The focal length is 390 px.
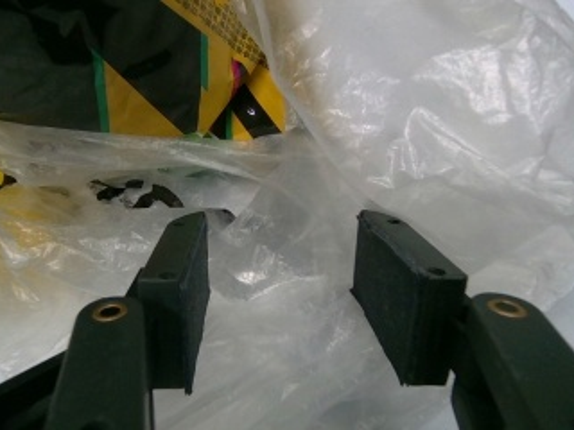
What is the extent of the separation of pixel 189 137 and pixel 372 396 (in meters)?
0.106

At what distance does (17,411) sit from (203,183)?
0.339ft

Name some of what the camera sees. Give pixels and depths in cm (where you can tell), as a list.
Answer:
- snack bag (74, 61)
- plastic bag (442, 115): 14.2 cm

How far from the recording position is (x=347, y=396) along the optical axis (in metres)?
0.099

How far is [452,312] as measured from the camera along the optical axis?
0.239 feet

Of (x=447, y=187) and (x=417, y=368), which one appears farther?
(x=447, y=187)

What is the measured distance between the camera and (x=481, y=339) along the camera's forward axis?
0.208ft

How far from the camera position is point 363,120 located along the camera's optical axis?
0.147 m

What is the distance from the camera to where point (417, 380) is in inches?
3.05

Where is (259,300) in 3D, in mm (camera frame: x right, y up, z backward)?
(-9, -26, -119)

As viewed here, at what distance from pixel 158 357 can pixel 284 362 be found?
4.2cm

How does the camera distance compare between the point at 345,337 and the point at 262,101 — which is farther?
the point at 262,101

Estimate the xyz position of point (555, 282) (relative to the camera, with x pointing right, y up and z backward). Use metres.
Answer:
(0.072, -0.018, -0.112)

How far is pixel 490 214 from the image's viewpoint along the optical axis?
123mm

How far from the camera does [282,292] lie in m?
0.120

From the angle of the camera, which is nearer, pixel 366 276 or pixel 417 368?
pixel 417 368

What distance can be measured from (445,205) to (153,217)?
3.79 inches

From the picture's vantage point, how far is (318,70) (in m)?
0.158
